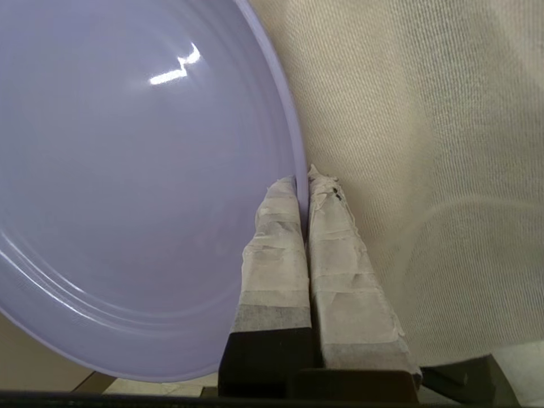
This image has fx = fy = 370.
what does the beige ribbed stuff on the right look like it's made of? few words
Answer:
Woven fabric
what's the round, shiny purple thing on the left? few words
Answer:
A plate
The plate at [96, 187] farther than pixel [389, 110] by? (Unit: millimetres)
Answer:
75 millimetres.
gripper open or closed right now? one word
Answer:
Closed
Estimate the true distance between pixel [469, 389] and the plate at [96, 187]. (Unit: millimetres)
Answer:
473 millimetres.
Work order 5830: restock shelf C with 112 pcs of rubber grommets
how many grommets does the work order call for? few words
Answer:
112 pcs
